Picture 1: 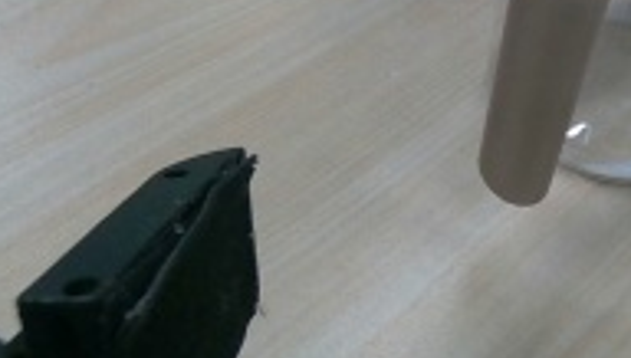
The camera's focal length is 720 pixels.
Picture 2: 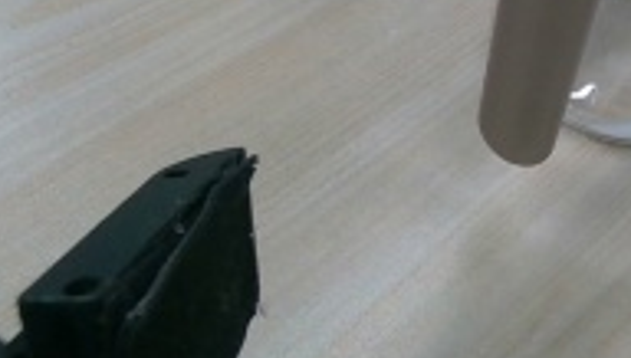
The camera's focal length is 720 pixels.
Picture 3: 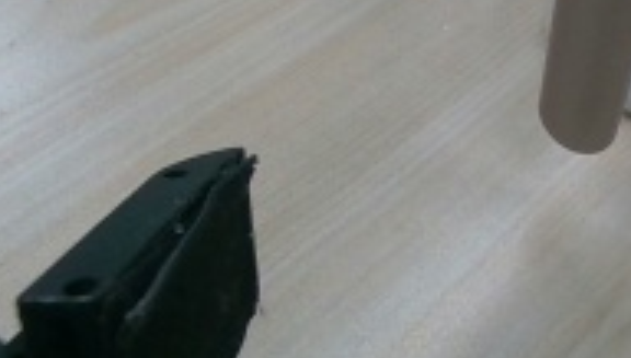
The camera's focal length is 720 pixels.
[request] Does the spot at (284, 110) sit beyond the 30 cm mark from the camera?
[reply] nope
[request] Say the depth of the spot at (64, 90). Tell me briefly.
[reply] It's 21.1 cm away.
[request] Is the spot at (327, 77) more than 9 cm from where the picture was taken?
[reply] yep
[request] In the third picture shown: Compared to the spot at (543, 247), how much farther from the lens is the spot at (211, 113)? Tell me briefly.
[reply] 4.1 cm more distance.
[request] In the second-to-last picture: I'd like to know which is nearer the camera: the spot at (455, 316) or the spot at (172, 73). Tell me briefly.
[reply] Closer: the spot at (455, 316)
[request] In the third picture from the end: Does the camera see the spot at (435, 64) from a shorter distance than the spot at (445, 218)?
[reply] nope
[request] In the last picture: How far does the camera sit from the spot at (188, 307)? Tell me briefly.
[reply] Somewhere near 8.1 cm.
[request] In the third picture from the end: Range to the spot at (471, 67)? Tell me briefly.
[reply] About 21.8 cm from the camera.
